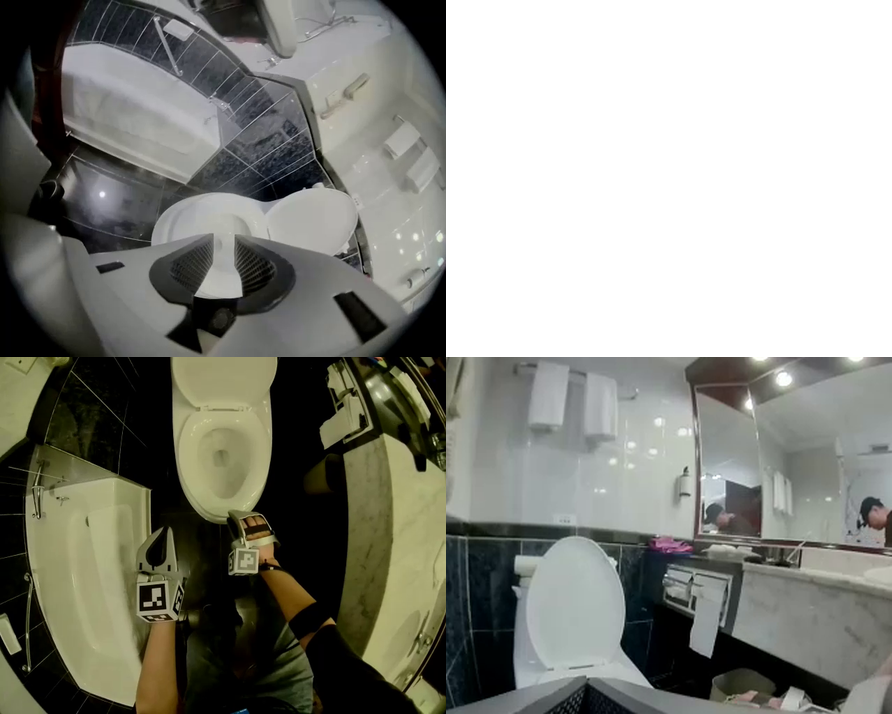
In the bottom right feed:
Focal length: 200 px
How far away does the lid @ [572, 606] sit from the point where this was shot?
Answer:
22.6 inches.
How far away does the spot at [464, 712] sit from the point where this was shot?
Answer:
1.1 inches.
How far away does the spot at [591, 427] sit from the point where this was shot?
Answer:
31.0 inches.
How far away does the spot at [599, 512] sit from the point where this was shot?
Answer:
34.8 inches.
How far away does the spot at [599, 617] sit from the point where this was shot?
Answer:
24.9 inches.
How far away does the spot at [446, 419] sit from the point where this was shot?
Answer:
9.9 inches.
